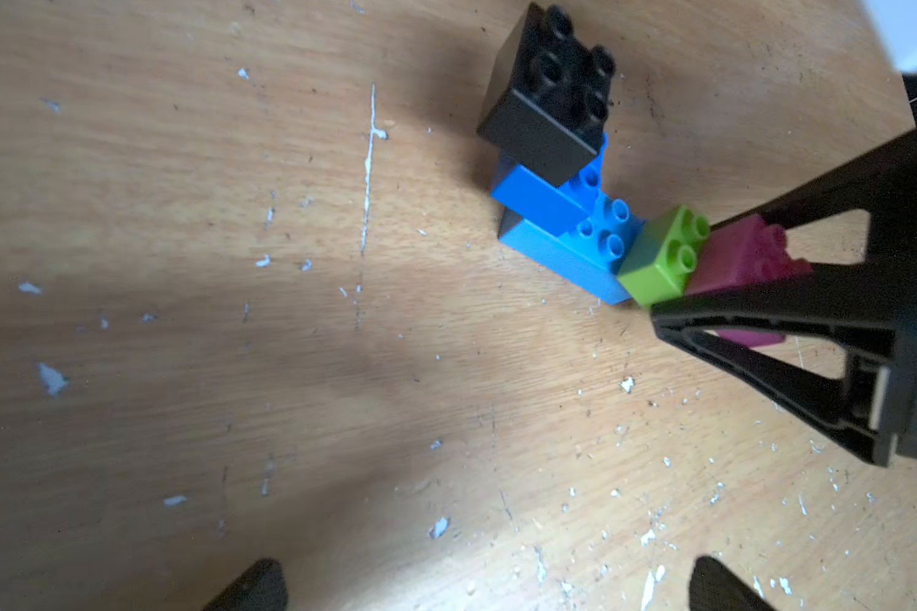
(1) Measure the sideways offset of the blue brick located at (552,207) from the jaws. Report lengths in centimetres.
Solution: right 2.6 cm
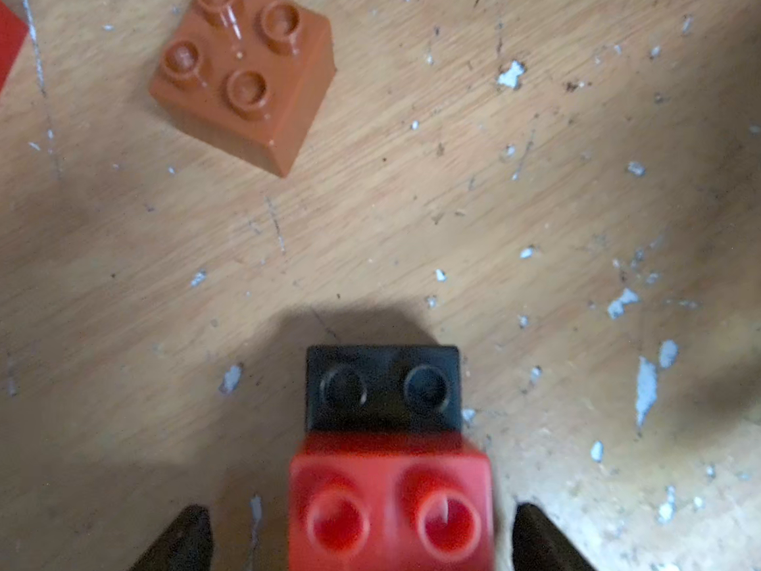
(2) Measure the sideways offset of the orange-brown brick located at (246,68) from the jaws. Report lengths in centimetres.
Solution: left 2.2 cm
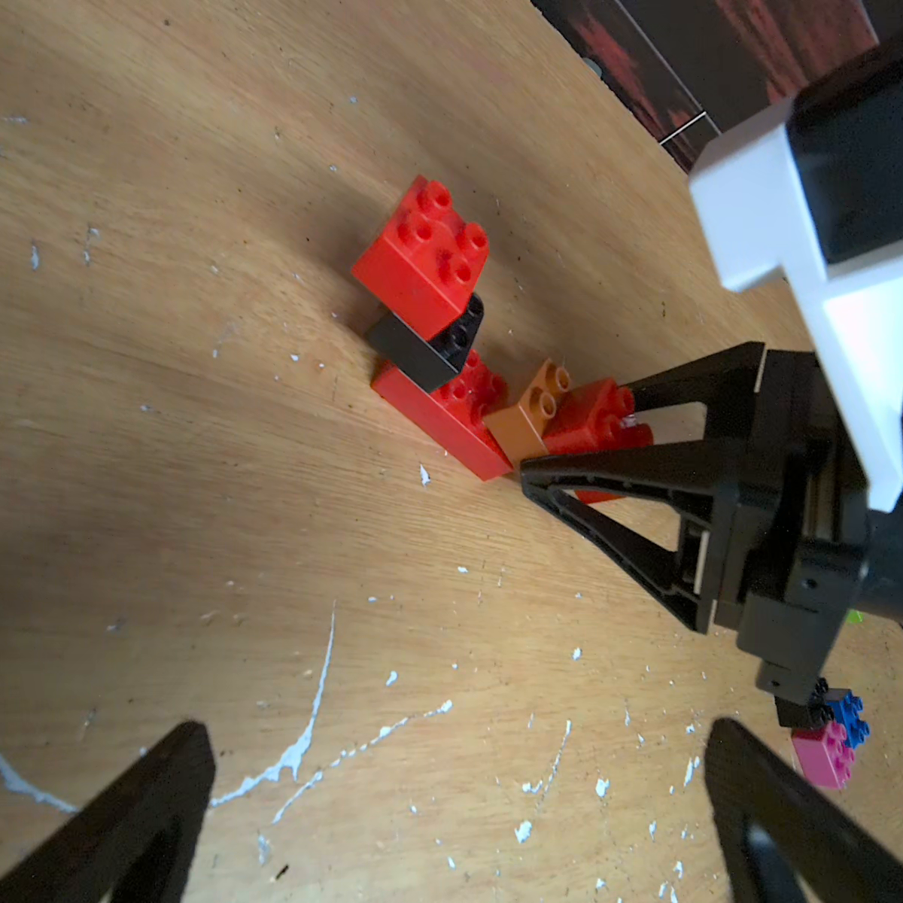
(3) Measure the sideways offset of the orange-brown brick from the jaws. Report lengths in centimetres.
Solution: right 2.7 cm
